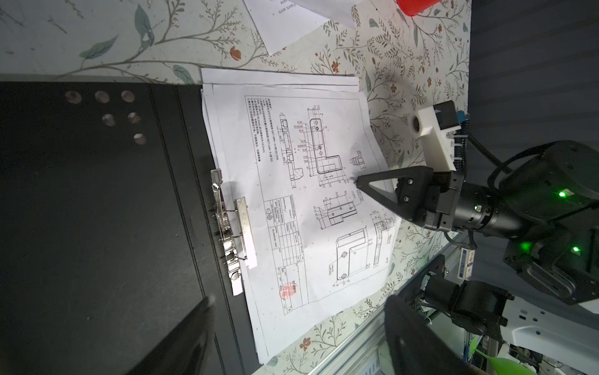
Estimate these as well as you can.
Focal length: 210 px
1. Find how much the diagram sheet near [294, 143] is above or below the end effector axis, per the wrist camera. Tell me briefly.
That's 0.7 in up, gripper frame.
2. my fingertips and the metal spine clip, less than 3 in apart?
no
3. Distance from the jaw tips to the diagram sheet near [294, 143] along the approach axis? Tell me briefly.
Looks like 7.2 in.
